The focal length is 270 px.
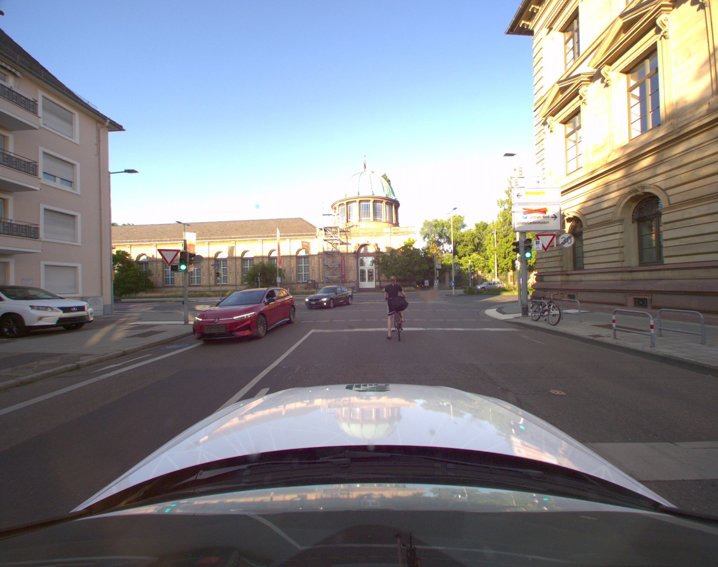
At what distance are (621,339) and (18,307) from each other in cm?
1709

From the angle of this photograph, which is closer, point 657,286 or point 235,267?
point 657,286

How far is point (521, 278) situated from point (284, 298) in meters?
45.9

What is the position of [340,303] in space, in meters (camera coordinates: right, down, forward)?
(-1.65, 1.44, 18.54)

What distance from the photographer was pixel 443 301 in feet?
69.5

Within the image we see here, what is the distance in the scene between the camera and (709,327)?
23.1ft

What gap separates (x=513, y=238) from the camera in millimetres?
43465

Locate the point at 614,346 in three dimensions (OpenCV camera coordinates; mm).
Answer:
(5683, 1438, 6086)

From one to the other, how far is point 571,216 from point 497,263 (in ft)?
115

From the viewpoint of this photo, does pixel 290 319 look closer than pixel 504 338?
No

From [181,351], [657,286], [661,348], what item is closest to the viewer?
[661,348]

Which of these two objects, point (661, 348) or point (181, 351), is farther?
point (181, 351)

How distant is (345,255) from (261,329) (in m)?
37.4

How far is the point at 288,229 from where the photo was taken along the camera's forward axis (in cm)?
4888

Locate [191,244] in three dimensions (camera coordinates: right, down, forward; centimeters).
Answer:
(-2704, -579, 4219)

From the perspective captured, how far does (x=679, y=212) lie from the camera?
8214mm

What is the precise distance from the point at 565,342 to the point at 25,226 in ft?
69.7

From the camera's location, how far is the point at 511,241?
1788 inches

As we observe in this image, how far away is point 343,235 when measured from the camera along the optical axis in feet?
147

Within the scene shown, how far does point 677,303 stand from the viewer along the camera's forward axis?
823cm

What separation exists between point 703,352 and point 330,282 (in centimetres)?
4171

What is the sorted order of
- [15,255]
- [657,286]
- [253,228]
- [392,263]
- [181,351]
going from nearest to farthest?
[181,351] < [657,286] < [15,255] < [392,263] < [253,228]

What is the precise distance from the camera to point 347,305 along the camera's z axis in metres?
19.0
